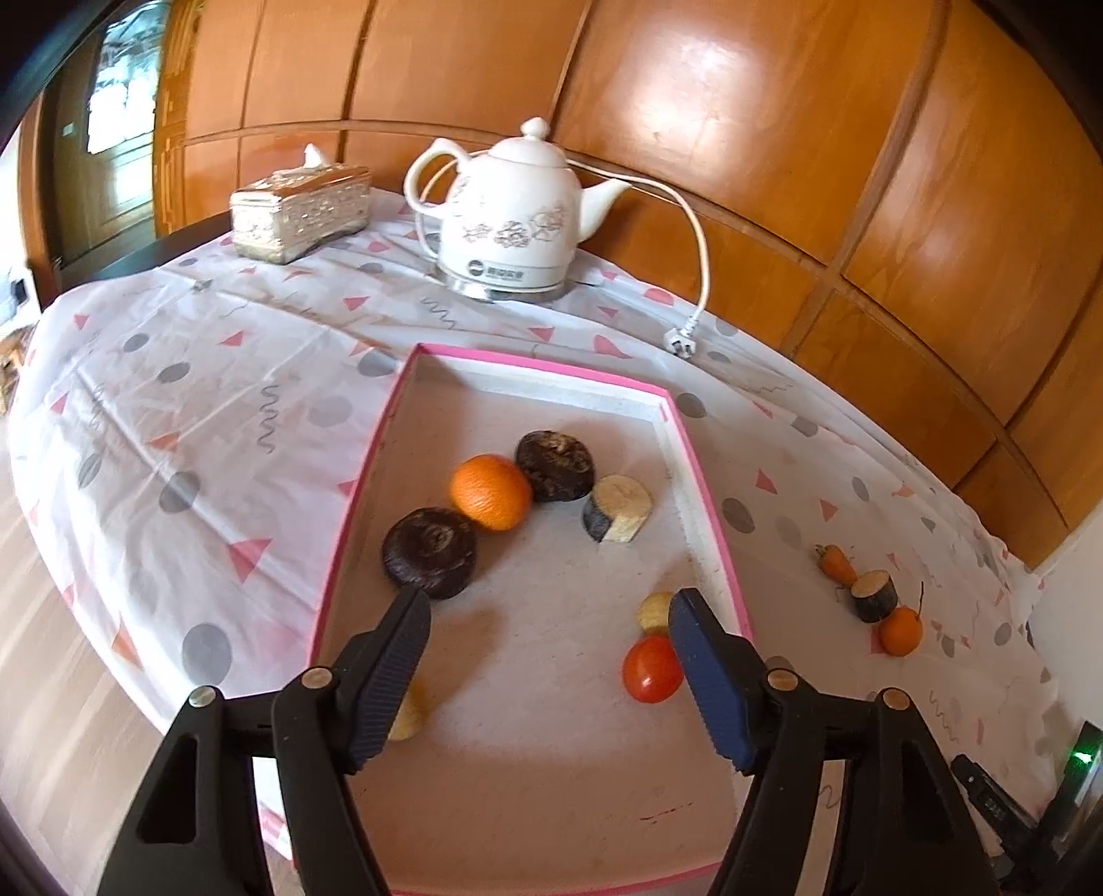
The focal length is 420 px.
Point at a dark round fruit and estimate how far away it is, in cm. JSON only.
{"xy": [427, 552], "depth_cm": 17.3}
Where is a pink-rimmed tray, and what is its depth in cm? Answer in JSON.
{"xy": [538, 779], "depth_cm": 13.9}
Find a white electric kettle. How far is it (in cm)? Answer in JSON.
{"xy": [515, 216], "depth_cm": 33.8}
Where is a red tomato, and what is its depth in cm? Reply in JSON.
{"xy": [649, 673], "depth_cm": 16.1}
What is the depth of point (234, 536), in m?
0.171
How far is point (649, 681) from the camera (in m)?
0.160
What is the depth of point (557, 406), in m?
0.298
